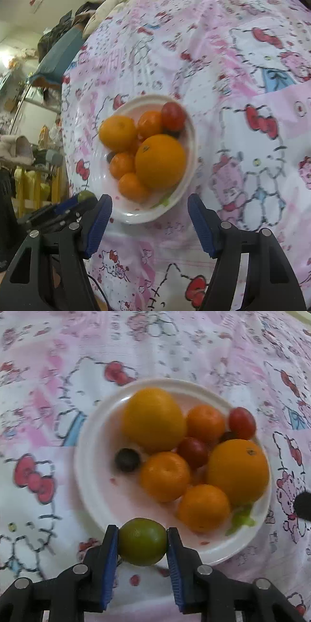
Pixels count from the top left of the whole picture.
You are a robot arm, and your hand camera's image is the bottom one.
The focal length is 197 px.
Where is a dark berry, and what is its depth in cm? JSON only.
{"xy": [127, 460], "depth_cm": 17.6}
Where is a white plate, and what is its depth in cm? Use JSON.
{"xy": [92, 457], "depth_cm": 17.0}
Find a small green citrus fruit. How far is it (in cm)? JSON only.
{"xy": [142, 545], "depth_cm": 10.9}
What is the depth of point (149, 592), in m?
0.15
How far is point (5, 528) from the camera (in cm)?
13.6
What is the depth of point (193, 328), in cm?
27.8
